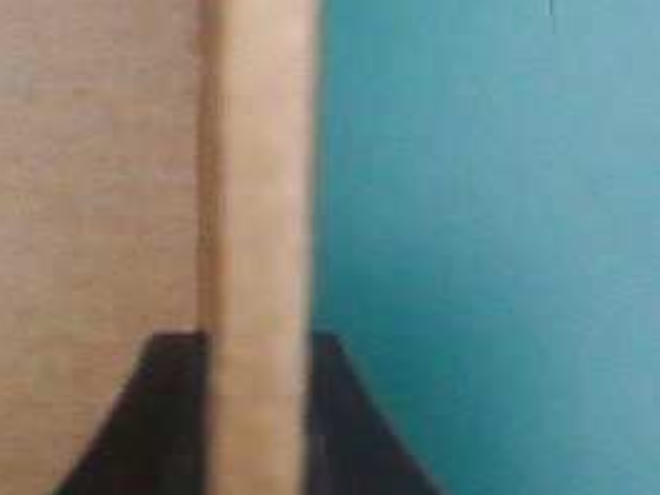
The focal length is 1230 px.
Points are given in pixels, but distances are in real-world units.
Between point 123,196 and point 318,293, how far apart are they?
191 mm

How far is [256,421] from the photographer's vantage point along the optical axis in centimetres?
8.5

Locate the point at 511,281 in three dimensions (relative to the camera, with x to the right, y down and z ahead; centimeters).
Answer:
(4.9, 0.9, 34.5)

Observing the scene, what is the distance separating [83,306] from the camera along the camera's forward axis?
16.6cm

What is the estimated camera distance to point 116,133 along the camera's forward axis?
16.5 cm

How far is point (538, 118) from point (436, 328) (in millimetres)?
67

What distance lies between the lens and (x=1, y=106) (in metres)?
0.166

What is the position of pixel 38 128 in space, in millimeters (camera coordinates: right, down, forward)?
(-40, -16, 166)

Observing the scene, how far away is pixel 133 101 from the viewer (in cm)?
16.4

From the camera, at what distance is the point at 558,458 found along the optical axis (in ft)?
1.092

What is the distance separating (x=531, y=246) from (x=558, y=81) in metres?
0.049

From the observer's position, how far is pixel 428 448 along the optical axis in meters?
0.339

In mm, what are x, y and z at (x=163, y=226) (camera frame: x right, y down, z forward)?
(-22, -3, 164)

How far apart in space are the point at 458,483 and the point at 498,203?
7.6 cm

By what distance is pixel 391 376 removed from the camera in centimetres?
34.5

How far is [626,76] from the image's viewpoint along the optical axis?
0.354m
